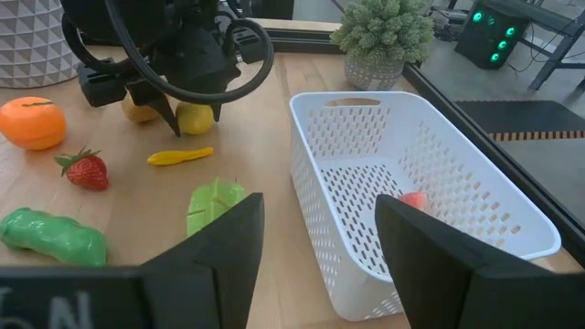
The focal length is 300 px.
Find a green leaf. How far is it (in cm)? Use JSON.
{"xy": [215, 206], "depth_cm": 23.9}
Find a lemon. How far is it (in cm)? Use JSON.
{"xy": [194, 117], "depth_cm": 34.2}
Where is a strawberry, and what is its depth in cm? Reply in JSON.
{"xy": [87, 171], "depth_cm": 27.0}
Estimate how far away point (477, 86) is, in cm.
264.9
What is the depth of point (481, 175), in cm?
25.1
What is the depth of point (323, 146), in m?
0.33
